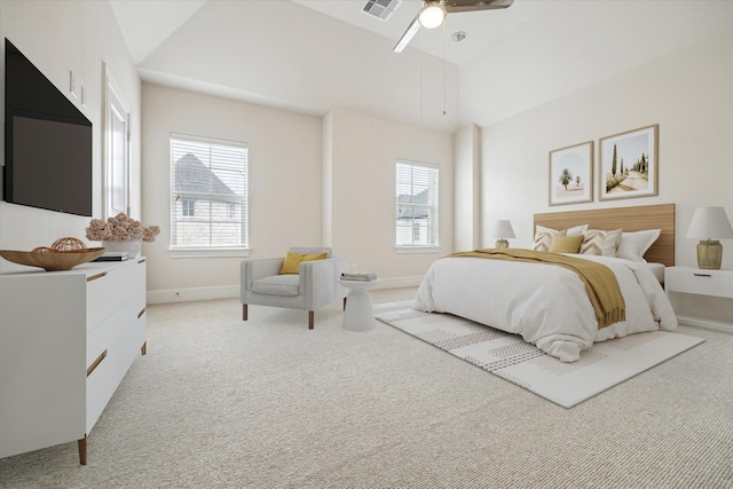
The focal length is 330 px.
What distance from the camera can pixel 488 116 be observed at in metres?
5.61

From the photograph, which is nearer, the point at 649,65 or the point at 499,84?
the point at 649,65

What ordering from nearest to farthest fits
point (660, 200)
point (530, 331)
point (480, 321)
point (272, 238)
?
point (530, 331) < point (480, 321) < point (660, 200) < point (272, 238)

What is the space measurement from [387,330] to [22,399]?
2.34m

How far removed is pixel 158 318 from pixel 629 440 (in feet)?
12.7

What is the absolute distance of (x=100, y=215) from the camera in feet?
8.80

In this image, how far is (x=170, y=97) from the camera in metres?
4.26

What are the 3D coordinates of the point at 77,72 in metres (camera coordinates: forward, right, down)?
(2.25, -1.99, -1.18)

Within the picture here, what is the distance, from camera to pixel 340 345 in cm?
260

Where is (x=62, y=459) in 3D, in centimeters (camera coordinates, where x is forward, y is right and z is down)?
(128, -119, 84)

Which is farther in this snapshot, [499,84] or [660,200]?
[499,84]

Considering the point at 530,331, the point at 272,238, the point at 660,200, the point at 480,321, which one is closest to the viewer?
the point at 530,331

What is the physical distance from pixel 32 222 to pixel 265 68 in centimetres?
339

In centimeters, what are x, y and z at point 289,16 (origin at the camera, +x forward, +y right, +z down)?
(399, -95, -279)

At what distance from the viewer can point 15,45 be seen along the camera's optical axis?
5.02 ft

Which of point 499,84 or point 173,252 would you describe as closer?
point 173,252

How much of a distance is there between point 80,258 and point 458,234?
569 cm

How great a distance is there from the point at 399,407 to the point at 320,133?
4612 millimetres

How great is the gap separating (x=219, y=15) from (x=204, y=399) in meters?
4.07

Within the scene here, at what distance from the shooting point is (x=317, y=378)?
2002 millimetres

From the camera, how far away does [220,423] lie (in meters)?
1.52

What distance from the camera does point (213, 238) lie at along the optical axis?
4551mm

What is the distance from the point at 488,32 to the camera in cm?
453
